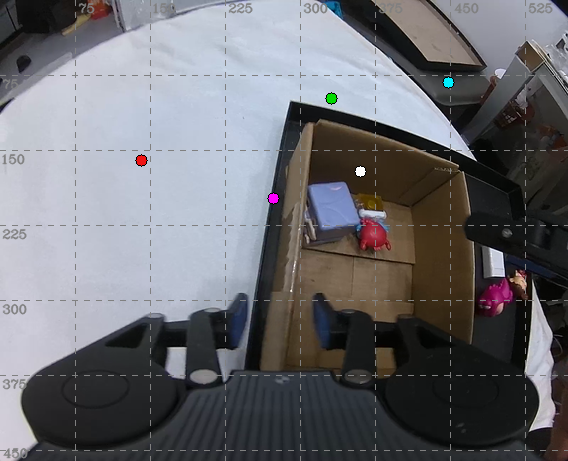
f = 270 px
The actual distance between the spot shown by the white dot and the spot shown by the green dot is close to 16.3 cm.
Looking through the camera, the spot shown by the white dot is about 22.9 cm away.
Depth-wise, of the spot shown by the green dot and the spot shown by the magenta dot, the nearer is the spot shown by the magenta dot.
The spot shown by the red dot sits 26.0 cm from the camera.
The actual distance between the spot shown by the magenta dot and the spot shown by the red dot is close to 15.9 cm.
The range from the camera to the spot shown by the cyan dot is 44.2 cm.
